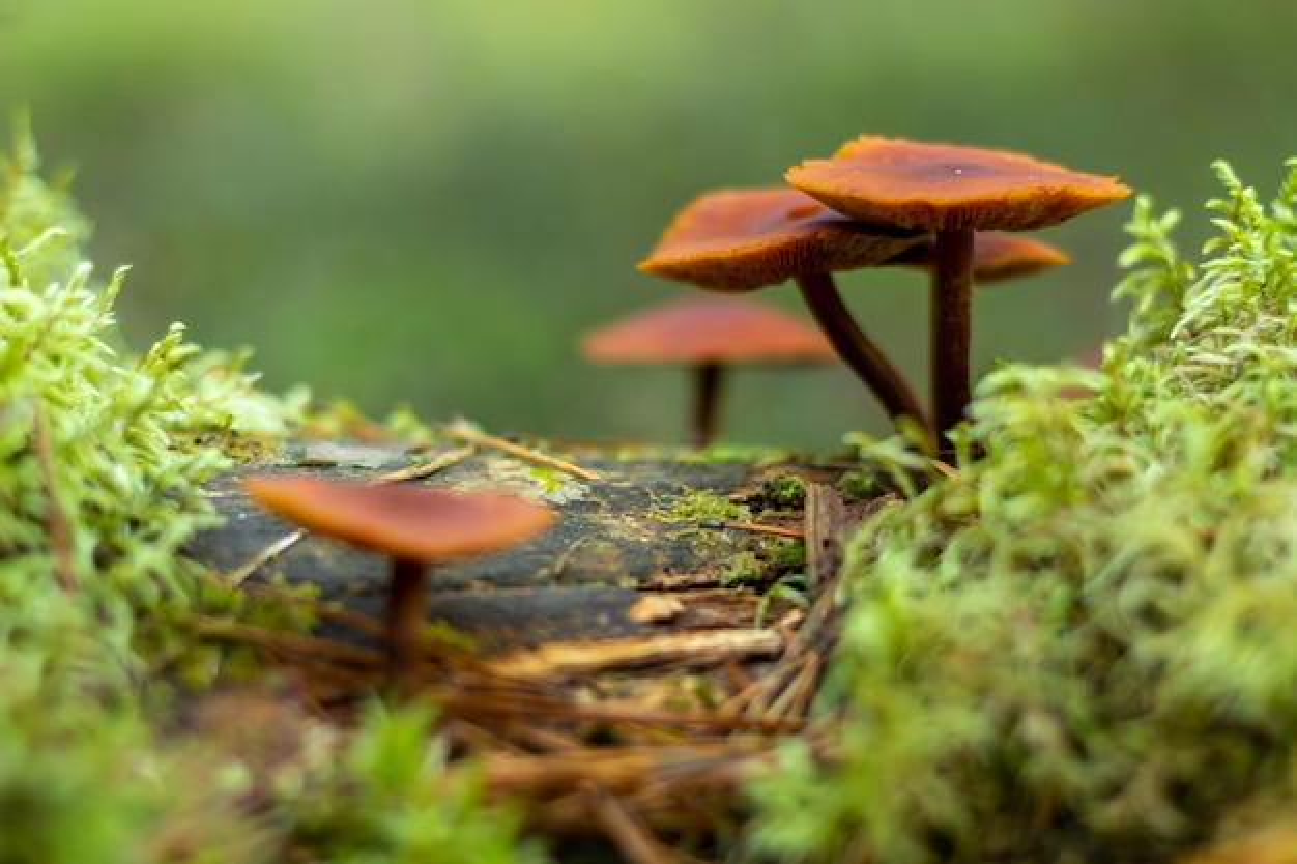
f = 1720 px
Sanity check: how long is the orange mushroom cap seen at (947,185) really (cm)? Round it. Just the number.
3
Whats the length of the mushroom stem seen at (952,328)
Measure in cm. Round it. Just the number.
2
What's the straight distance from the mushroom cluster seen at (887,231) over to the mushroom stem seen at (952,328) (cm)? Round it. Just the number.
1
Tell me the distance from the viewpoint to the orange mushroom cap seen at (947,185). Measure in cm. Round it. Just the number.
14
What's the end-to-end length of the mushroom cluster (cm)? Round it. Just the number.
4
